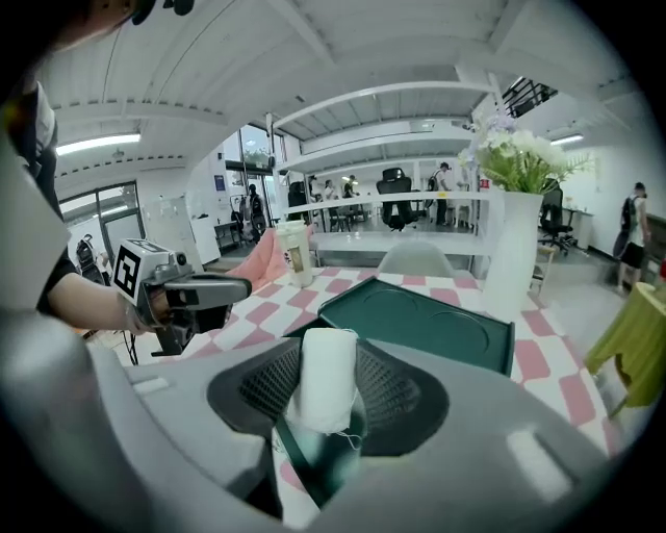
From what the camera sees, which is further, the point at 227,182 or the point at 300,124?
the point at 227,182

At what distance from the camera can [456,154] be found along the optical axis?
3.701 ft

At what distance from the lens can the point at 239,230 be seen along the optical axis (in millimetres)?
4245

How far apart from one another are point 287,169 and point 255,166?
15.772 ft

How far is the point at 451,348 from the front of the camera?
137mm

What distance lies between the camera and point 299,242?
16.41 inches

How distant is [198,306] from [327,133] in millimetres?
2089

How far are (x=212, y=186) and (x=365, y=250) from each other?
4472 millimetres

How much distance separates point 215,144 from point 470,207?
5.43 metres

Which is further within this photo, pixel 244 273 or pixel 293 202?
pixel 293 202

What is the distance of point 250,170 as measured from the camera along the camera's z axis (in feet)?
15.20

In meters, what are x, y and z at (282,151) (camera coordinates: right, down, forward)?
(-2.001, -4.748, 5.754)

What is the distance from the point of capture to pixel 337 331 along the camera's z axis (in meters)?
0.11

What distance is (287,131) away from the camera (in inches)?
52.54

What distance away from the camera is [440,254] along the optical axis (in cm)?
59.6

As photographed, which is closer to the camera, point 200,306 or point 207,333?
point 200,306

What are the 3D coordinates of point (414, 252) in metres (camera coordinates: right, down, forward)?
(0.380, -0.046, 0.652)

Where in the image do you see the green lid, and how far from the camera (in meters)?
(417, 324), 0.183 meters
